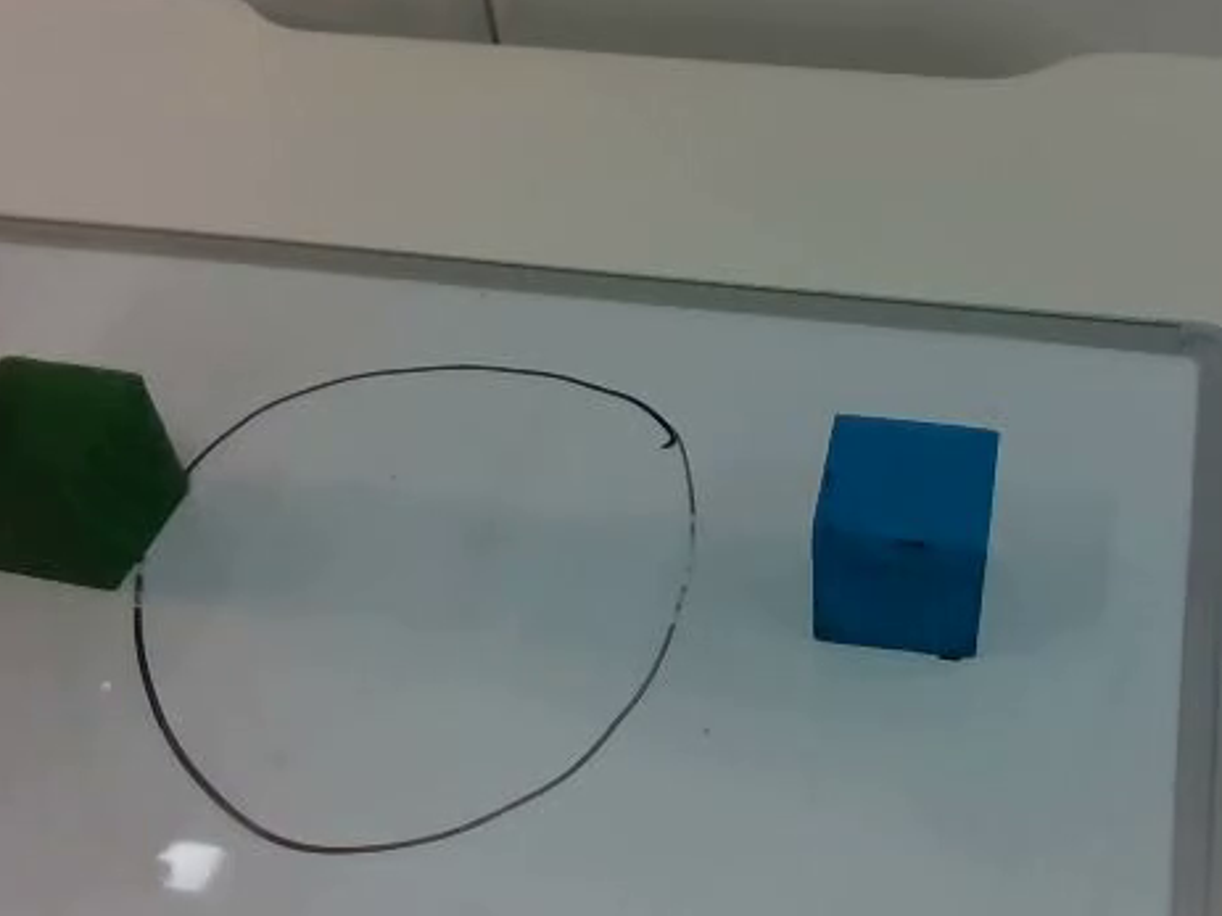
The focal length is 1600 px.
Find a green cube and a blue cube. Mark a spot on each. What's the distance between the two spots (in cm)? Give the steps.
Green cube: at (59, 471), depth: about 47.9 cm
Blue cube: at (903, 531), depth: about 43.9 cm
Gap across the image: about 24.8 cm
Depth gap = 47.9 - 43.9 = 4.0 cm
Straight-line distance = sqrt(gap across the image^2 + depth gap^2) = sqrt(24.8^2 + 4.0^2) = 25.1 cm
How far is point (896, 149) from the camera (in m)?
0.658
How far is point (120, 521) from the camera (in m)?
0.505
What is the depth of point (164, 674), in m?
0.486
